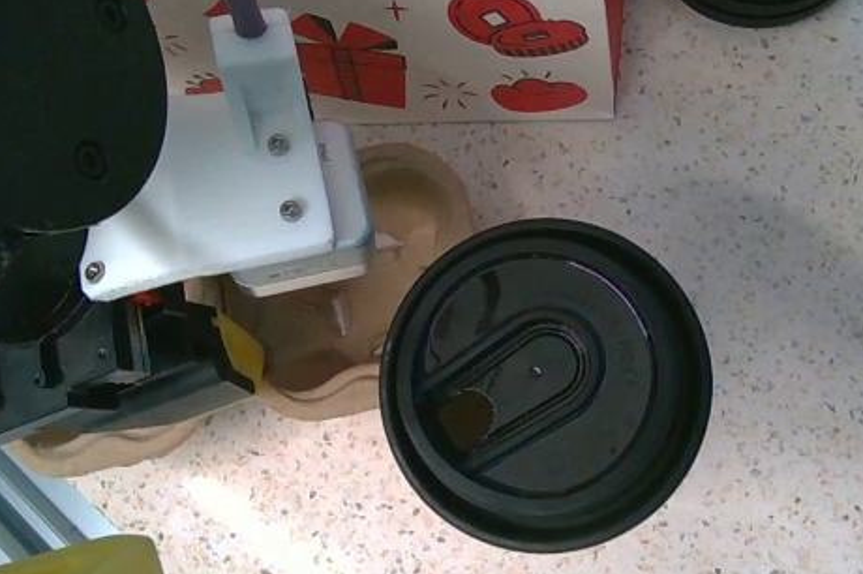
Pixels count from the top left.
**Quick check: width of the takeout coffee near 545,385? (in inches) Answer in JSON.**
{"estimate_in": 3.3}

